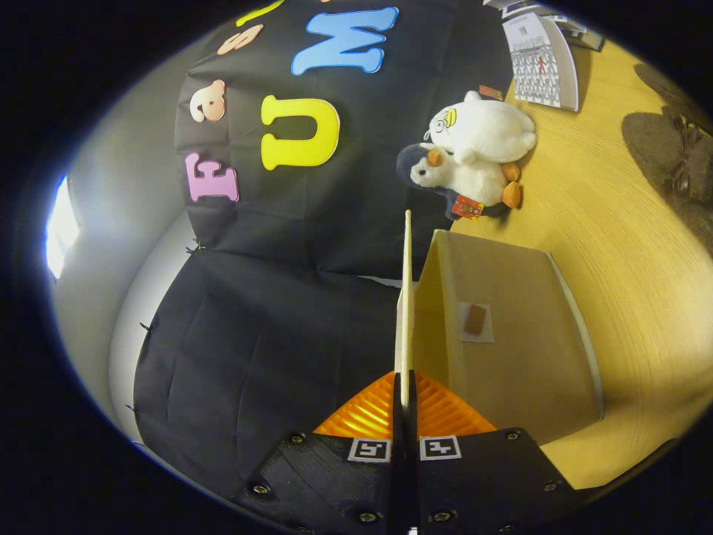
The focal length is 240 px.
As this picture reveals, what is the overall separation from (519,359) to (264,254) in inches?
47.26

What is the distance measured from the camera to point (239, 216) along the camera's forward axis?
1032 mm

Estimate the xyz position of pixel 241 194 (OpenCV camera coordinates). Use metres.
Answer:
(-0.511, -0.359, 0.936)

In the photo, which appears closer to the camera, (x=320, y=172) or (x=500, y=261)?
(x=500, y=261)

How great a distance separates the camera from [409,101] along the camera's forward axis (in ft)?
1.755

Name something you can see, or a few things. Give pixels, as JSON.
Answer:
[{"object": "wooden worktop", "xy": [642, 298]}, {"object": "white printed card", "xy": [542, 63]}, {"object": "storage box", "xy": [517, 349]}]

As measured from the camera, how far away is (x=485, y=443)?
0.168 feet

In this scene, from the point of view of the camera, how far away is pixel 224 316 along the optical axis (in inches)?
36.96

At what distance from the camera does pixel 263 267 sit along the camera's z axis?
1120 mm

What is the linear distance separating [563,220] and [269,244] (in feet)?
3.691

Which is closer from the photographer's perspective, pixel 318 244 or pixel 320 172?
pixel 320 172

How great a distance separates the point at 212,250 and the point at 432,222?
1156mm

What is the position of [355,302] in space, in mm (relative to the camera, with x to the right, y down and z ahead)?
(-7, 161, 991)

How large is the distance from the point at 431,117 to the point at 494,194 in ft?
1.374

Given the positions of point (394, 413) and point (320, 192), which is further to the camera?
point (320, 192)

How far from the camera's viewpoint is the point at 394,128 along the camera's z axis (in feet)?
2.033

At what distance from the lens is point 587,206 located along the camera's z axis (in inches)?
7.18

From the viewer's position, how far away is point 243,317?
940mm
